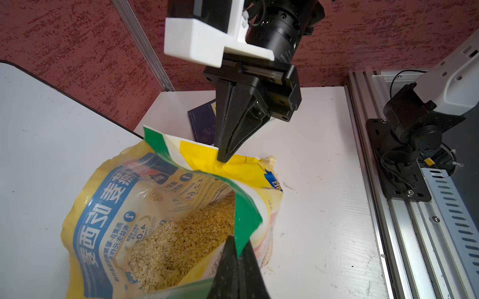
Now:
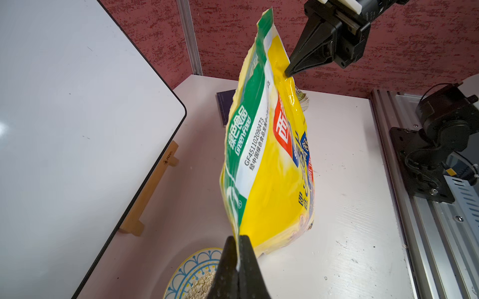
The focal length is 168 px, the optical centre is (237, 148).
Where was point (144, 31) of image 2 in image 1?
[94, 68]
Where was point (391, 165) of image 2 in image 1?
[368, 166]
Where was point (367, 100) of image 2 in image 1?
[343, 88]
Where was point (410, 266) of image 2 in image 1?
[388, 281]
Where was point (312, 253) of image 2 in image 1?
[293, 285]
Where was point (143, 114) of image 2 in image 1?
hidden
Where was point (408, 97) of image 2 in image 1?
[384, 76]
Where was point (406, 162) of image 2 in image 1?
[382, 163]
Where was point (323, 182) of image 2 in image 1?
[300, 200]
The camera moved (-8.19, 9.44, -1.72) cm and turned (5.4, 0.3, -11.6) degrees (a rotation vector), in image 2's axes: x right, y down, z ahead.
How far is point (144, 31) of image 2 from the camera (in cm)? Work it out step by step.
Same point in image 1: (94, 68)
Lens distortion: small, but non-square pixels can throw off triangulation
Depth ≈ 53.3 cm
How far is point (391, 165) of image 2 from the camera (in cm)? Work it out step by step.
Same point in image 1: (368, 166)
Lens distortion: small
Without the rotation = (368, 166) rotated by (-5.4, -0.3, 11.6) degrees = (361, 209)
Disparity in y = 209 − 165 = 44 px
Pixels from centre = 209 − 148 = 61 px
Depth = (focal length × move down − pixels from centre × move ahead) ÷ disparity = (168 × 9.44 − 61 × (-1.72)) ÷ 44 = (1585.92 − (-104.92)) ÷ 44 = 1690.84 ÷ 44 = 38.4 cm
